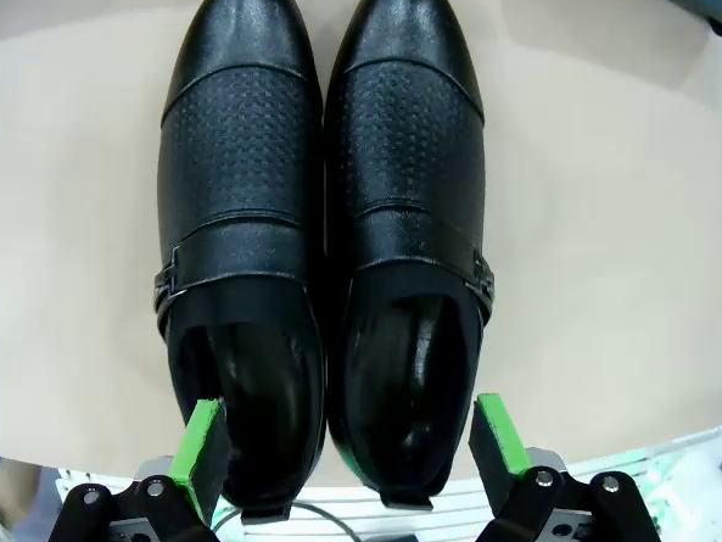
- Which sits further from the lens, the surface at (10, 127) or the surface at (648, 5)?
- The surface at (648, 5).
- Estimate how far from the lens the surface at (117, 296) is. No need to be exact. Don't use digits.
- Nine inches.
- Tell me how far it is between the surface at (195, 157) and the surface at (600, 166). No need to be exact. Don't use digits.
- Ten inches.
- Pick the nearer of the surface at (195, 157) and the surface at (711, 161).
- The surface at (195, 157).
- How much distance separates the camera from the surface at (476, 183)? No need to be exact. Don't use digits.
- Eight inches.
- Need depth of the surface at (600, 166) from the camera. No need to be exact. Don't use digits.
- Ten inches.
